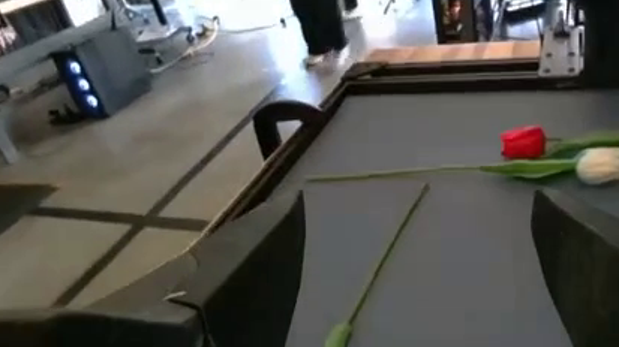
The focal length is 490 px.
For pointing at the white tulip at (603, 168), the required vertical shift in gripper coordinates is down.
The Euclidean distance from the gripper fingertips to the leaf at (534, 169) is 40 cm.
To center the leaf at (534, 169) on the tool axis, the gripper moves 15 cm right and 15 cm down.
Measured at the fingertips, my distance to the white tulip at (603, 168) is 39 cm.
